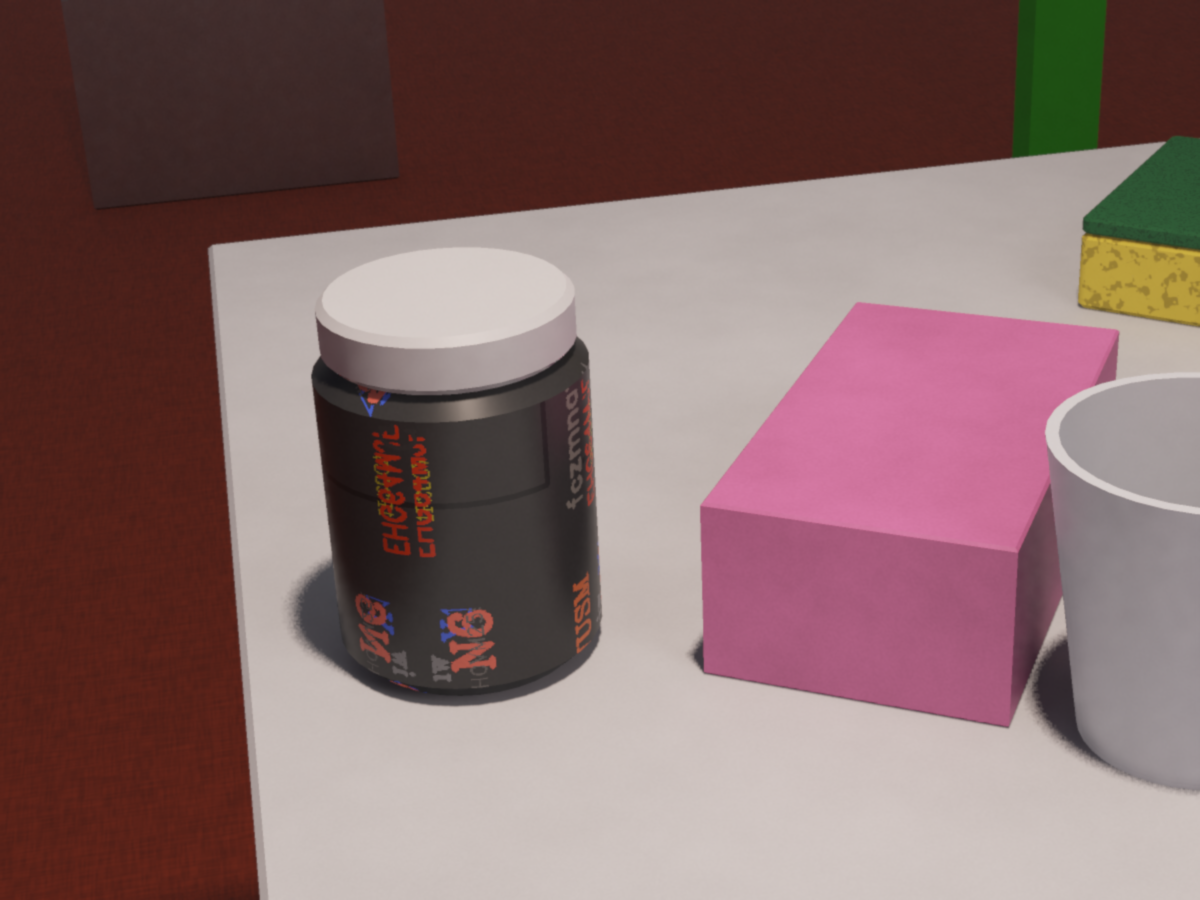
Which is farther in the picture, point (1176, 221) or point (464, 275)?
point (1176, 221)

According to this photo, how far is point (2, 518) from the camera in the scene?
203.4cm

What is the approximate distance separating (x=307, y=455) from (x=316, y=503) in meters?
0.035

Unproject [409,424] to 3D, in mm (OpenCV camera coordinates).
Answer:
(-46, -6, 487)

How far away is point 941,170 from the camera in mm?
892

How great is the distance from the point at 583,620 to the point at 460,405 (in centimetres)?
7.6

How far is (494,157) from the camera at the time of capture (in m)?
3.026

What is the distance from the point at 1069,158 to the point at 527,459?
1.570 feet

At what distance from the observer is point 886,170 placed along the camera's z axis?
2.891 metres

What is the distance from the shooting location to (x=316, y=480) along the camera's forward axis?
644 millimetres

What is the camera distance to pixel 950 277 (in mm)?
777

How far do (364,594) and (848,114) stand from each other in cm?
271.9

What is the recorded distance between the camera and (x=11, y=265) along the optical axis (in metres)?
2.697

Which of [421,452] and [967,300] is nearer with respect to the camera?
[421,452]

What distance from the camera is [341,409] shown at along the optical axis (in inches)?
19.54

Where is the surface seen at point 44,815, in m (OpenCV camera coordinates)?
(-0.430, 0.283, 1.575)

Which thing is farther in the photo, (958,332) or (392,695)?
(958,332)
